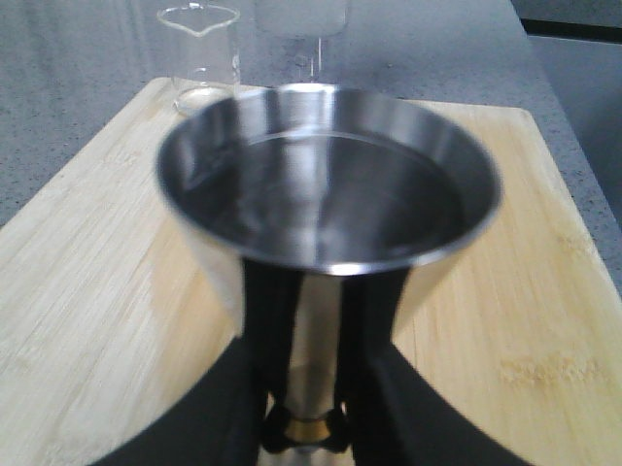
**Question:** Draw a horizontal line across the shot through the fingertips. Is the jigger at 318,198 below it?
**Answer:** No

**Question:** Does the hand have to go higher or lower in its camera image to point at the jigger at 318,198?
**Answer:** Up

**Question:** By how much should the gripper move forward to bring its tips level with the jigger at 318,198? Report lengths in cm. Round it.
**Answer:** 1 cm

